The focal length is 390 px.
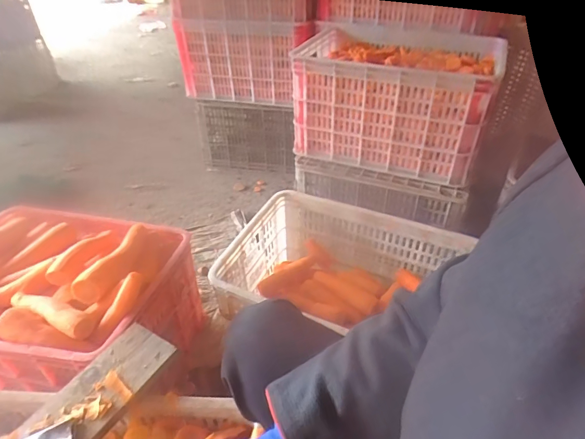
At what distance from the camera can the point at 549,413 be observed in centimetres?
19.1

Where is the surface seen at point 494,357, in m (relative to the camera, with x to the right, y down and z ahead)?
(0.112, 0.076, 0.214)

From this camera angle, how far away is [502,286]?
227 millimetres

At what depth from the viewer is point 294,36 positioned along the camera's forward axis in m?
1.322

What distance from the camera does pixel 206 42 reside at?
1.325 metres

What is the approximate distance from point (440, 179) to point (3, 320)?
98.3 centimetres

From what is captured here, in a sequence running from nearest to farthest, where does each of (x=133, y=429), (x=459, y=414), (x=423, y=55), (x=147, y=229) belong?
(x=459, y=414)
(x=133, y=429)
(x=147, y=229)
(x=423, y=55)

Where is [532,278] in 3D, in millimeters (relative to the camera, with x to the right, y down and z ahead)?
(132, 32, 213)

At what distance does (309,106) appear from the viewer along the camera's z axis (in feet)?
3.368

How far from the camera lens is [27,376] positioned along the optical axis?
2.328 feet

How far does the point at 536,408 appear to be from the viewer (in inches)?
7.66

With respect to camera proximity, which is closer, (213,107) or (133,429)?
(133,429)

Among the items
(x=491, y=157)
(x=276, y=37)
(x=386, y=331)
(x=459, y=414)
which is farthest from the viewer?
(x=276, y=37)

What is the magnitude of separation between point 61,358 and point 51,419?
0.111 metres

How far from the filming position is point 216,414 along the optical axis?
58.4cm

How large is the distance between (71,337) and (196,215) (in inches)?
31.16

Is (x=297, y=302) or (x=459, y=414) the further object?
(x=297, y=302)

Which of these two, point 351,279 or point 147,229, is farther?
point 351,279

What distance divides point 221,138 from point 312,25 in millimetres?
604

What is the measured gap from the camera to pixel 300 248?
3.670 ft

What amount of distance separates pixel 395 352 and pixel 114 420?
43.1 centimetres

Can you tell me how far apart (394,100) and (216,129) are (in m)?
0.903

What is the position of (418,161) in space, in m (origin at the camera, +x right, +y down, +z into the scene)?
(0.326, -0.150, 1.001)
